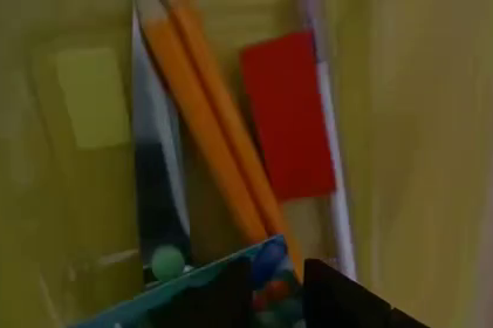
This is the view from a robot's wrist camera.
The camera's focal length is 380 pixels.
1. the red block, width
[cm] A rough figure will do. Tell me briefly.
Best guess: 2 centimetres.
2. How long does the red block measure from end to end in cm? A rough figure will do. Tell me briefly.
Approximately 4 centimetres.
